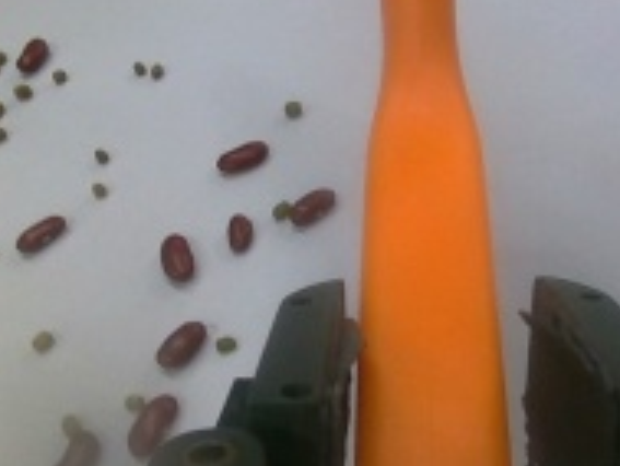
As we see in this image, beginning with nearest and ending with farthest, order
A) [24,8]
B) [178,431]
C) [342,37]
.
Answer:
1. [178,431]
2. [342,37]
3. [24,8]

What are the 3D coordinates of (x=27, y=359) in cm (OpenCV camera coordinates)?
(-7.5, 3.4, 19.5)

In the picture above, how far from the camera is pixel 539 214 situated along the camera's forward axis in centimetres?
19.8

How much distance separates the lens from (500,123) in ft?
0.72

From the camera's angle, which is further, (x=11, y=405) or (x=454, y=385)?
(x=11, y=405)

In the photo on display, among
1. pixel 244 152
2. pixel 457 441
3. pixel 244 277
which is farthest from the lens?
pixel 244 152

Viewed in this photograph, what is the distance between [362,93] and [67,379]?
4.94 inches

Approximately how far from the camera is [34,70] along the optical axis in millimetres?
268

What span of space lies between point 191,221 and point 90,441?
0.227 feet

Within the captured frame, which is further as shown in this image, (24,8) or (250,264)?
(24,8)

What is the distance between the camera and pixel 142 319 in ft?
0.65

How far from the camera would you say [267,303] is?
19.4 cm

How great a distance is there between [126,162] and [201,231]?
0.132 feet

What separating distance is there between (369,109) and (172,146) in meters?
0.06

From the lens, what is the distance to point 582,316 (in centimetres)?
8.7

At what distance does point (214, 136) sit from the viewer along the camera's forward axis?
23.5cm

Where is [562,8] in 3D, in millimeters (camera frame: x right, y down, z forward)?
(88, -78, 248)

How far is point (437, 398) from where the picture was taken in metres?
0.08

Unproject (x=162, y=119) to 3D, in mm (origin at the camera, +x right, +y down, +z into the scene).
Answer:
(-48, -37, 243)

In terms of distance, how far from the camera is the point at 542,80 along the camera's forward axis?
229mm

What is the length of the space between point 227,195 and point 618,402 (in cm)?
16.3

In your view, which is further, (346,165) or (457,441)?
(346,165)

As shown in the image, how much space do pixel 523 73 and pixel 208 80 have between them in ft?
0.35
